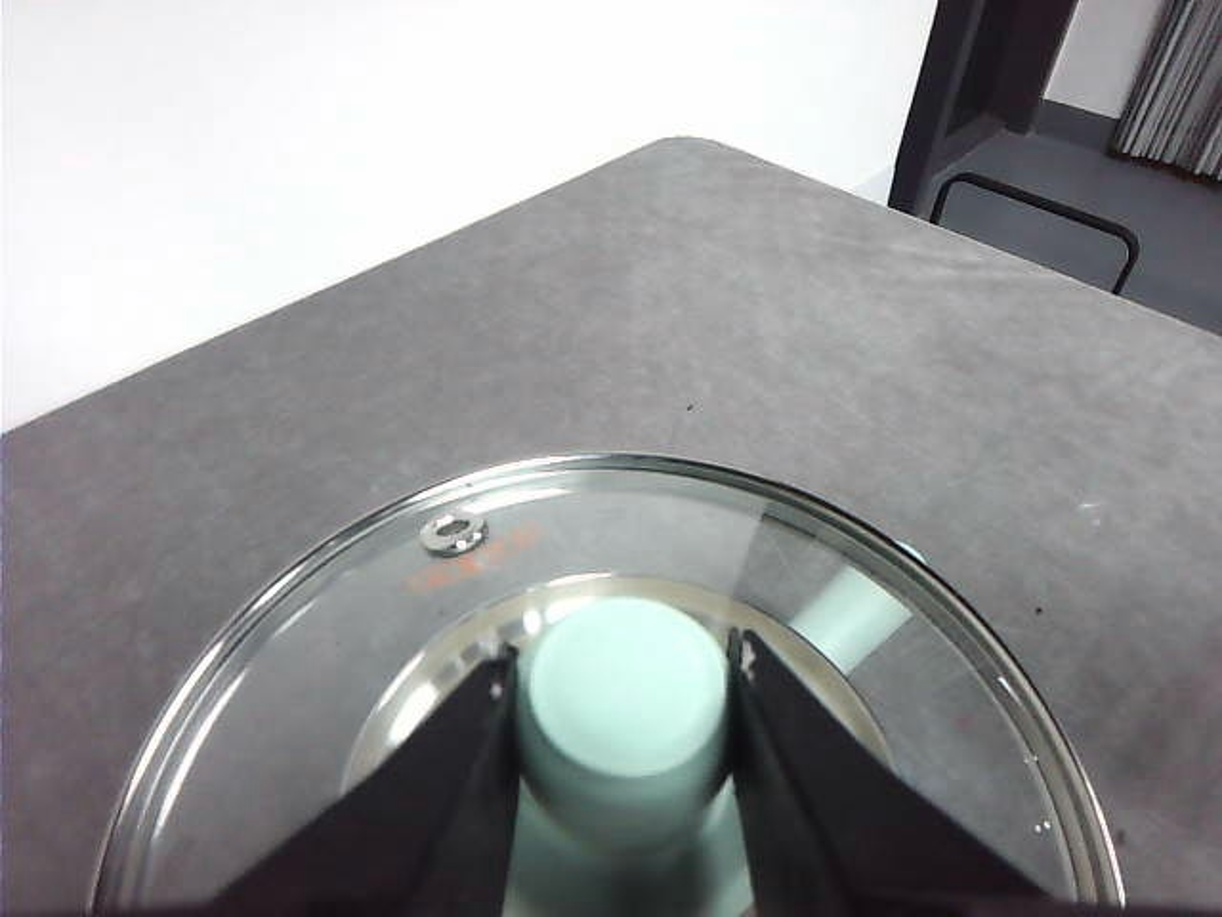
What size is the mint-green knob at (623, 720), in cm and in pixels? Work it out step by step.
Actual span ≈ 3.0 cm
Opposite edges: (623, 598), (623, 853)
Apparent span = 853 - 598 = 255 px
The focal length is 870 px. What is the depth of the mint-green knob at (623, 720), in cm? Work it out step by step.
Distance = focal length * actual span / apparent span = 870 * 3.0 / 255 = 10.2 cm
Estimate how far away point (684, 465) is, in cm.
19.1
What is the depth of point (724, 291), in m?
0.68
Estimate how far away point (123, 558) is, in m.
0.46
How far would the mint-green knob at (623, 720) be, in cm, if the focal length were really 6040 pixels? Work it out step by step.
Distance = focal length * actual span / apparent span = 6040 * 3.0 / 255 = 71.1 cm
